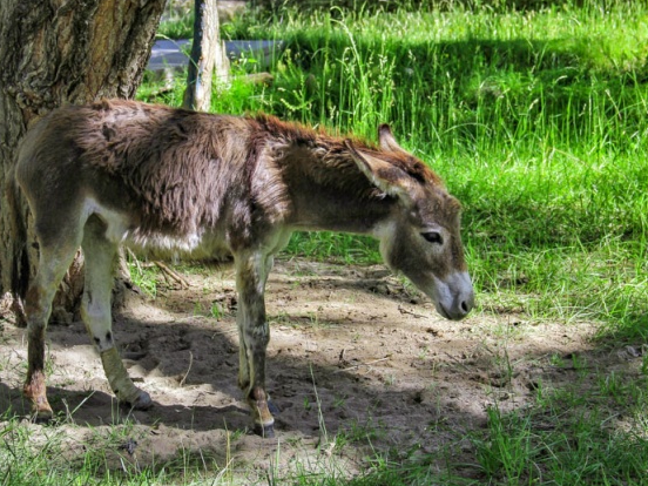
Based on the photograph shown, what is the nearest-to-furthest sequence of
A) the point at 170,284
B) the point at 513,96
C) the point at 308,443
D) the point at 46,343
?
the point at 308,443, the point at 46,343, the point at 170,284, the point at 513,96

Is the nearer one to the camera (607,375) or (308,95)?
(607,375)

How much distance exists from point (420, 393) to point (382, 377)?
0.29 metres

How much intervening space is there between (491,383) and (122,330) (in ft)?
7.22

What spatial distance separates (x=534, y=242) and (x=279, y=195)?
2.60 meters

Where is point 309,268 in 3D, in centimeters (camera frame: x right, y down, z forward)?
(-10, 18, 654)

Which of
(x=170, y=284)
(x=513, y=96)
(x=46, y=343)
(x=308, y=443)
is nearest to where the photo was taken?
(x=308, y=443)

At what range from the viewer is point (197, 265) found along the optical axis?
4860 millimetres

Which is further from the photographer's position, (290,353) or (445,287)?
(290,353)

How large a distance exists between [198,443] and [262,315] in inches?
26.6

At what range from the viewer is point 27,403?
15.0 feet

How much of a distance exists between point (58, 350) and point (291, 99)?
3894mm

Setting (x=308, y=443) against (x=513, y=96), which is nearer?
(x=308, y=443)

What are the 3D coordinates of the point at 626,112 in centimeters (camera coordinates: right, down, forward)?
(254, -110, 768)

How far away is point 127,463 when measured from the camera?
4109mm

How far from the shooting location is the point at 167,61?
9.52 m

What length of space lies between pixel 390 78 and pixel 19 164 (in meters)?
4.31

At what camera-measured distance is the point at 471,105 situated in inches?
324

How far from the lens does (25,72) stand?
16.3 feet

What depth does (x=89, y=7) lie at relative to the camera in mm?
4813

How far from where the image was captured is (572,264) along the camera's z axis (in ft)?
20.2

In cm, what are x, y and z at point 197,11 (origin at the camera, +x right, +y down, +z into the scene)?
(-104, -191, 756)

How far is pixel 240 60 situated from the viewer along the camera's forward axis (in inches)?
351
